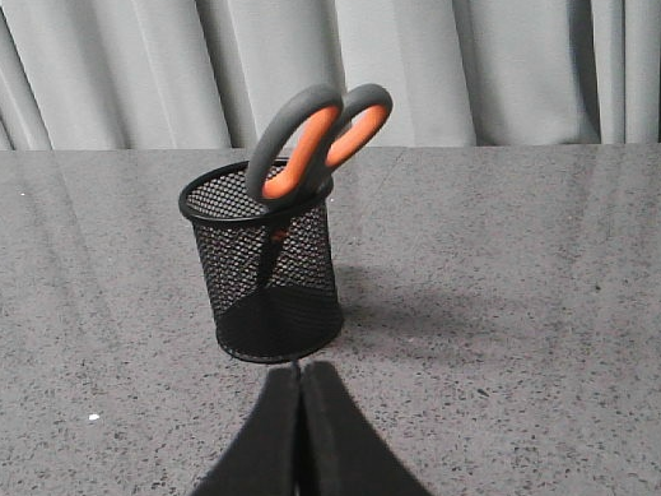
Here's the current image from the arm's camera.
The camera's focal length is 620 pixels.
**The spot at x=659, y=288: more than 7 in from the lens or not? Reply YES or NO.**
YES

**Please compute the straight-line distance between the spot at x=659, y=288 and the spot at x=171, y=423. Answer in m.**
0.295 m

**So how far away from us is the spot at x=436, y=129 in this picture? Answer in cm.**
64.8 cm

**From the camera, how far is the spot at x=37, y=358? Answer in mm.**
401 mm

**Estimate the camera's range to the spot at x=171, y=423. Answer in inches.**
13.0 in

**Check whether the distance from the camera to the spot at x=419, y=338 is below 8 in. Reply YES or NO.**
NO

